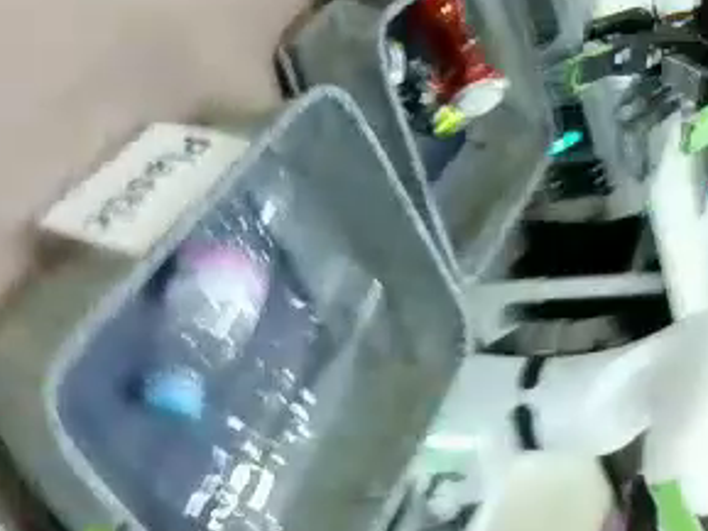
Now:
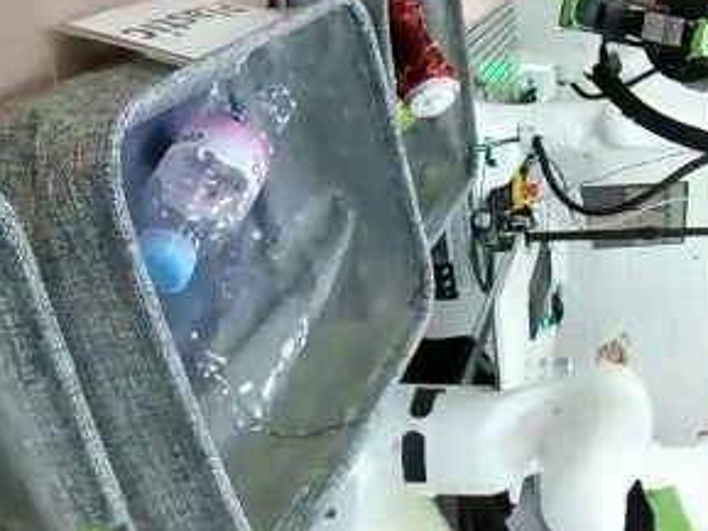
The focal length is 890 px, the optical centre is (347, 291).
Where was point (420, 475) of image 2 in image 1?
[533, 444]
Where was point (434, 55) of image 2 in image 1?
[473, 53]
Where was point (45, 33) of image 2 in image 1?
[16, 233]
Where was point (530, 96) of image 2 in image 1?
out of view
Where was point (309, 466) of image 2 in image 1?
out of view
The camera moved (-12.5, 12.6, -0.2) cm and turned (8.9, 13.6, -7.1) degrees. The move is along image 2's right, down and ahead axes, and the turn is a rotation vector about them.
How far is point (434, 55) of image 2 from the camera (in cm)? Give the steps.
Same point in image 1: (473, 53)
Lens distortion: too large to triangulate
Estimated depth ~ 75.5 cm
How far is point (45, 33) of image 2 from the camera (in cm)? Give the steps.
Same point in image 1: (16, 233)
Lens distortion: too large to triangulate
Estimated depth ~ 38.6 cm
